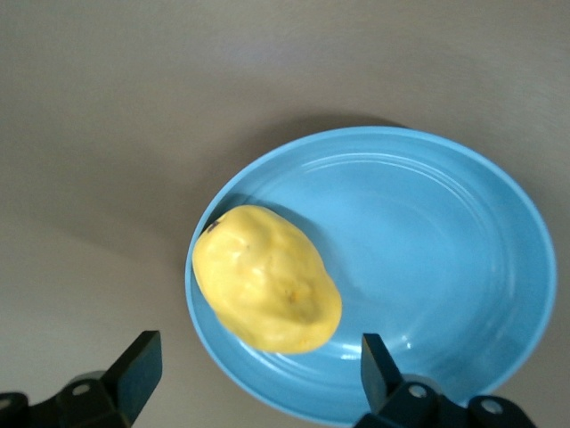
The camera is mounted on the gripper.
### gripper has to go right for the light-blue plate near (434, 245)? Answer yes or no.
Yes.

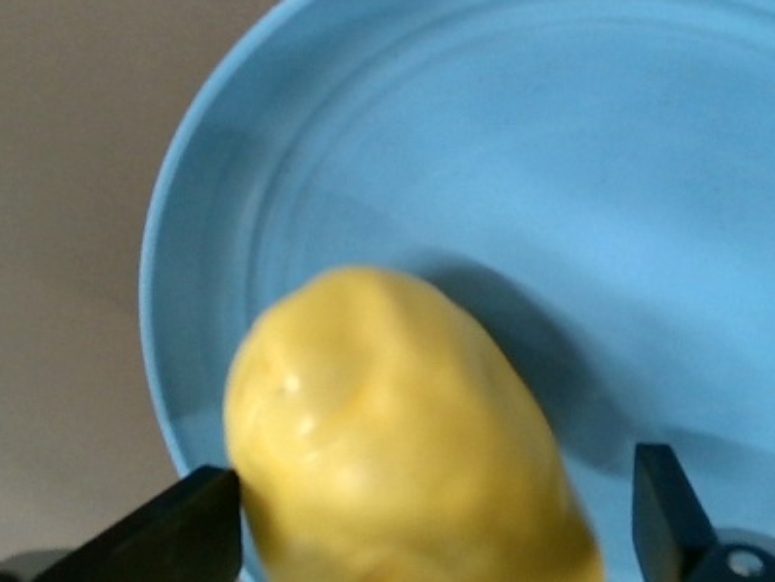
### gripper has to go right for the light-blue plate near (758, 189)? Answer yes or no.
Yes.

